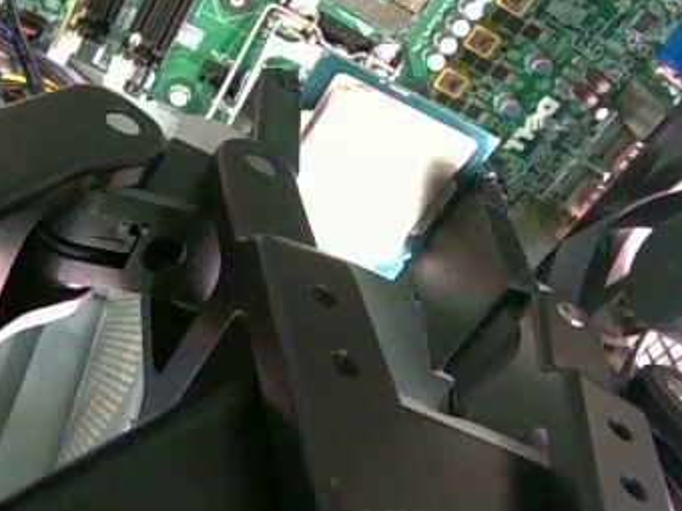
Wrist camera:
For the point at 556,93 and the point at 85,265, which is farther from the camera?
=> point at 556,93
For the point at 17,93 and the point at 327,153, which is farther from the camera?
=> point at 17,93
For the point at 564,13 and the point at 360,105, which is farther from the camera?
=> point at 564,13
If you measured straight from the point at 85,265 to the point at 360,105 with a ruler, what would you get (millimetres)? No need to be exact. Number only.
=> 60
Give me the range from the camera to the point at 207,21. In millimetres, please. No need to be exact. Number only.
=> 278
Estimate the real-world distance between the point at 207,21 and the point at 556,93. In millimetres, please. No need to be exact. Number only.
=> 133
